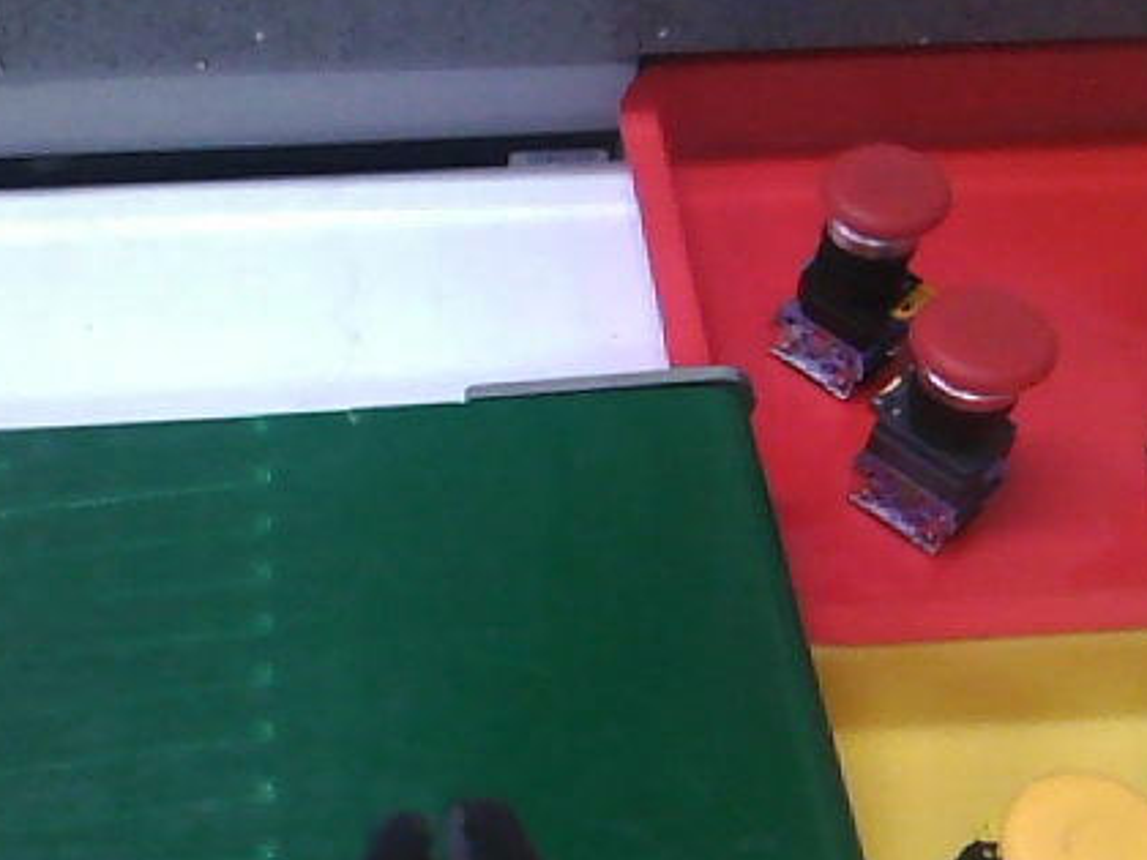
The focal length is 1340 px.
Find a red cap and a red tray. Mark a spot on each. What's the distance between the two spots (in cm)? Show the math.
Red cap: at (888, 195), depth ≈ 39.5 cm
Red tray: at (1131, 181), depth ≈ 50.5 cm
Gap across the image ≈ 13.1 cm
Depth gap = 50.5 - 39.5 = 11.0 cm
Total distance = √(gap across the image² + depth gap²) = √(13.1² + 11.0²) = 17.1 cm
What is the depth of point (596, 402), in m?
0.365
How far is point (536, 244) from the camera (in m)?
0.499
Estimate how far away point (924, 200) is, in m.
0.394
